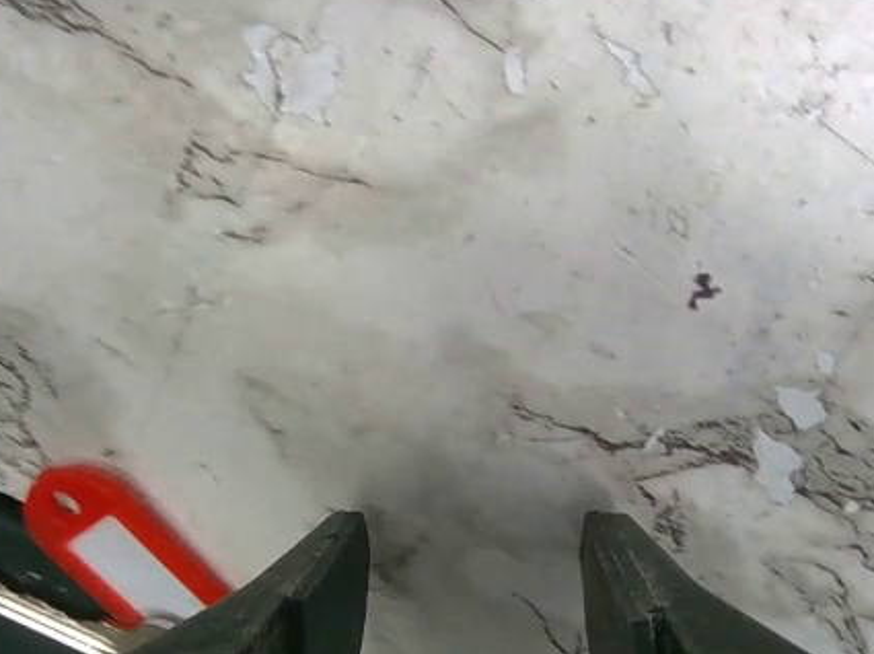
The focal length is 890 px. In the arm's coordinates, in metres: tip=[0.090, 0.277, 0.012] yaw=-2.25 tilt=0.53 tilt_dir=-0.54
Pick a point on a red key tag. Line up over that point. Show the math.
Red key tag: at (97, 527)
Going straight down, the gripper lands at: (479, 525)
Gap right in the picture ~ -0.066 m
Gap up in the picture ~ -0.002 m
Picture right, in the arm's axes = (cos(yaw), sin(yaw)) = (cos(-2.25), sin(-2.25)) = (-0.628, -0.778)
Picture up, in the arm's axes = (-sin(yaw), cos(yaw)) = (0.778, -0.628)
Move = gap right * picture right + gap up * picture up = -0.066 * (-0.628, -0.778) + (-0.002) * (0.778, -0.628) = (0.040, 0.053) m
Target = tip + move = (0.090, 0.277) + (0.040, 0.053) = (0.130, 0.330) m
Length of the move = sqrt(0.040**2 + 0.053**2) = 0.066 m
Lined up before moving (within 0.02 m)? 0.066 >= 0.02, so no
